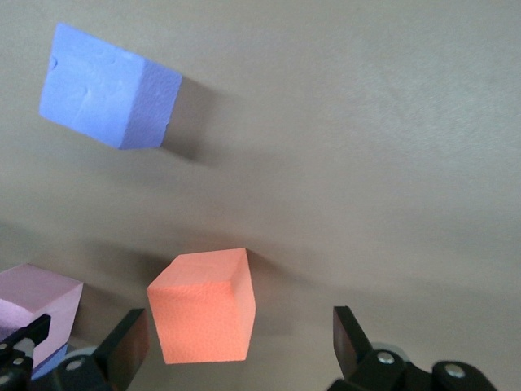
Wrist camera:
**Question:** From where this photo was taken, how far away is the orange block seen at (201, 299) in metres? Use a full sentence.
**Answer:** Measured from the camera, the orange block seen at (201, 299) is 0.204 meters away.

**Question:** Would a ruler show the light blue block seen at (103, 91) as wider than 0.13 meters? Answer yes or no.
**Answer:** No.

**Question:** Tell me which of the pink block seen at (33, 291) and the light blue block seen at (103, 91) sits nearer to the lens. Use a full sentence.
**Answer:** In the depth comparison of the pink block seen at (33, 291) and the light blue block seen at (103, 91), the closer one is the light blue block.

